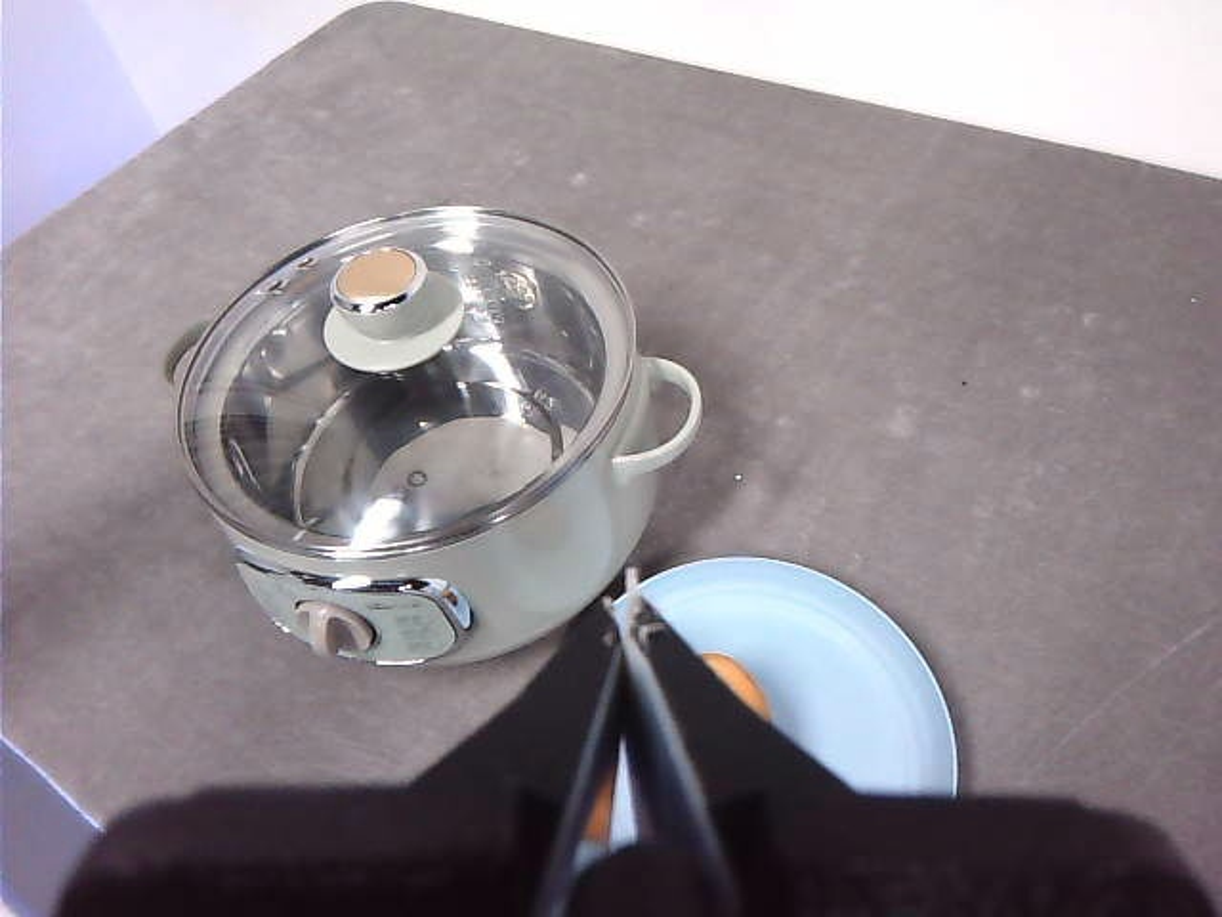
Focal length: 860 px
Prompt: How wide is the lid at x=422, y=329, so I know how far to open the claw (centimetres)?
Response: It measures about 23.5 cm.

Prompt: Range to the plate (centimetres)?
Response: 45.2 cm, roughly.

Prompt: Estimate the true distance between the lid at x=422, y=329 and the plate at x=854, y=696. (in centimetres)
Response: Around 28.9 cm, point to point.

